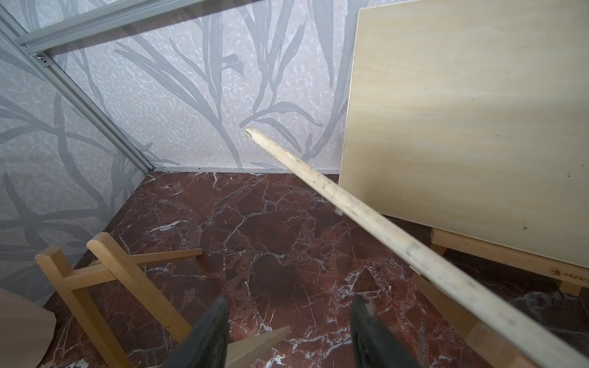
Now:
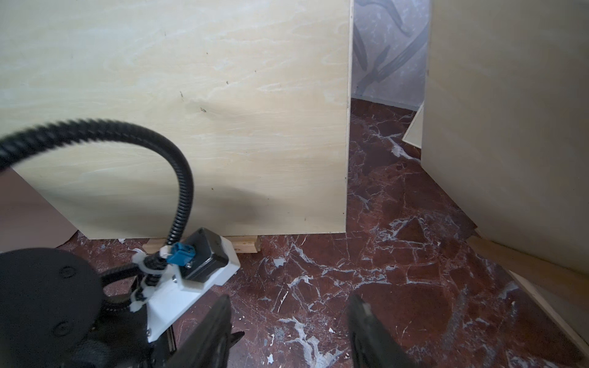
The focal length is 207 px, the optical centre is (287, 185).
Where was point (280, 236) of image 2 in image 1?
[249, 318]
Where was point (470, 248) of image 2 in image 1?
[416, 285]
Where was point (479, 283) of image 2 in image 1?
[432, 318]
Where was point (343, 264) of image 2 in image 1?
[311, 332]
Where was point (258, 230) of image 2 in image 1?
hidden
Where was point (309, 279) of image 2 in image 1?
[281, 358]
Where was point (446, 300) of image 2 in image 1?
[408, 344]
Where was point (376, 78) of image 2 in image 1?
[311, 156]
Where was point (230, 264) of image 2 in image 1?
moved
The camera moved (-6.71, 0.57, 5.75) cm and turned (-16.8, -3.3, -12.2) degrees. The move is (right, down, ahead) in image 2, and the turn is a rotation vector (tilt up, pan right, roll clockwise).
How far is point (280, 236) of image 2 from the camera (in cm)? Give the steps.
Match in image 1: (249, 318)
Lens distortion: small, but non-square pixels can throw off triangulation
Estimated depth ≈ 36.9 cm
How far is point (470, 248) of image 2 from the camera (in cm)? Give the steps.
Match in image 1: (416, 285)
Lens distortion: small, but non-square pixels can throw off triangulation
Estimated depth ≈ 31.2 cm
